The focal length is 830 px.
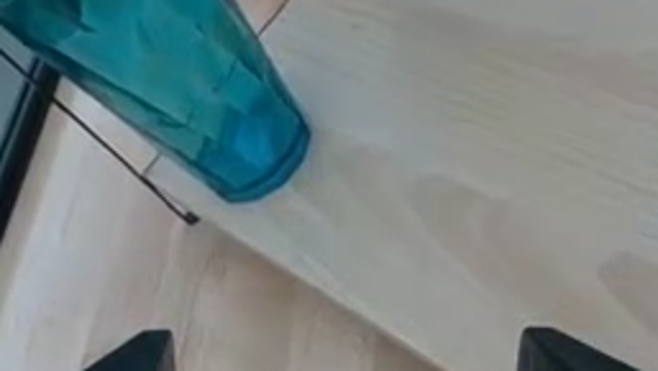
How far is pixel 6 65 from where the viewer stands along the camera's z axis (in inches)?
100.25

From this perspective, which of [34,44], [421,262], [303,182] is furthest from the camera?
[303,182]

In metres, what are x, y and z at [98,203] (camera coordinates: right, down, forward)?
(-0.154, 0.012, 0.542)

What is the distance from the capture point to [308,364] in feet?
1.283

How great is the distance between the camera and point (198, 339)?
43.1cm

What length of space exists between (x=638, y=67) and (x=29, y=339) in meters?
0.372

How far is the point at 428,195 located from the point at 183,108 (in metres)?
0.112

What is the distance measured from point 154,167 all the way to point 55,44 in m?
0.158

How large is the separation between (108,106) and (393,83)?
0.138 metres

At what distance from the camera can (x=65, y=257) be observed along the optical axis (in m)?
0.526

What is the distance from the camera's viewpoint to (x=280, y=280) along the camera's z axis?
1.409ft

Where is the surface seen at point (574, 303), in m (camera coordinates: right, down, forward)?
(0.086, 0.042, 0.298)

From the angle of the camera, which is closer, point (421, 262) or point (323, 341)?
point (421, 262)

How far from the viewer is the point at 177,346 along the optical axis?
43.6cm

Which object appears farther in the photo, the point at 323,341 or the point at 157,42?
the point at 323,341

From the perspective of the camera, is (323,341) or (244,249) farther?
(244,249)

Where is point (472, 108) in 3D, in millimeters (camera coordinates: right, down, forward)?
(63, -34, 376)

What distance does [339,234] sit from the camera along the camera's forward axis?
14.57 inches

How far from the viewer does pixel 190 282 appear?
459 millimetres

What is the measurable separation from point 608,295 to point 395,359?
0.109 m

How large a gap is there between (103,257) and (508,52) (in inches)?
10.77

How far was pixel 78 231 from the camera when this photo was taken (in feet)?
1.754

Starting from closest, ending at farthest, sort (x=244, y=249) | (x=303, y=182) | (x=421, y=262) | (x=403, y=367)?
1. (x=421, y=262)
2. (x=403, y=367)
3. (x=303, y=182)
4. (x=244, y=249)
